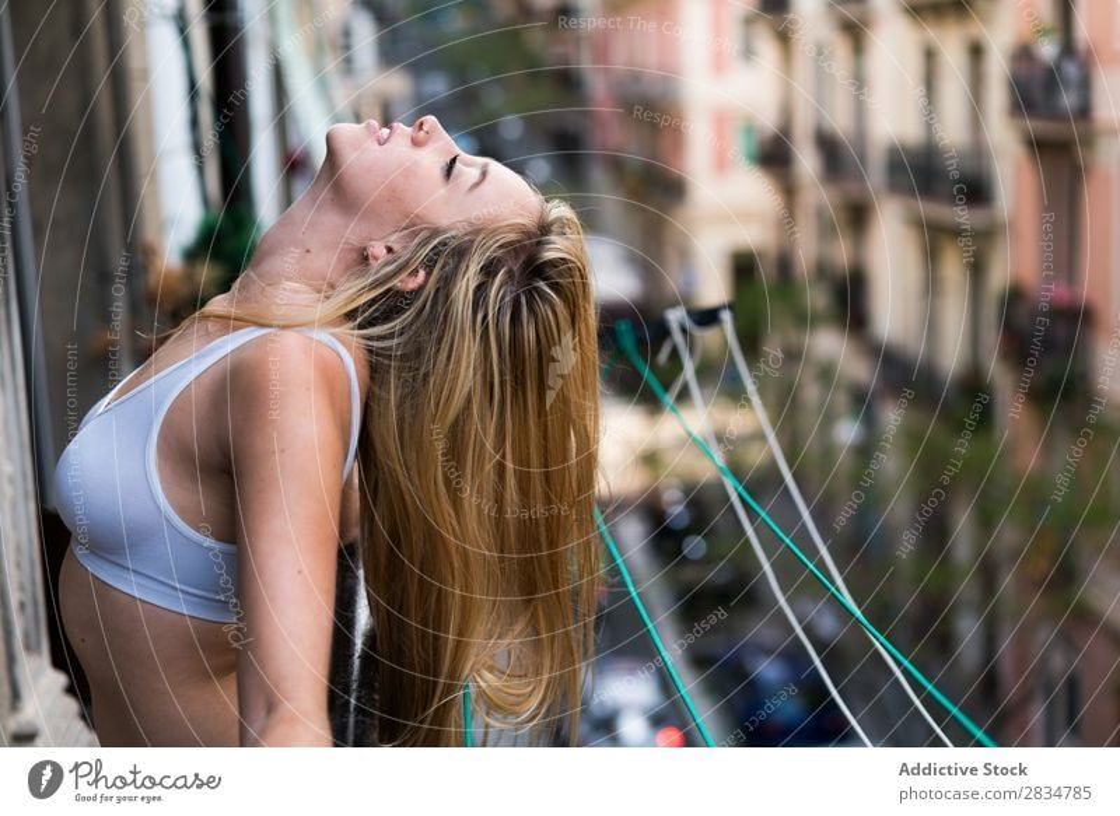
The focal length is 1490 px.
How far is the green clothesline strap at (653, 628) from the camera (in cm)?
143.4
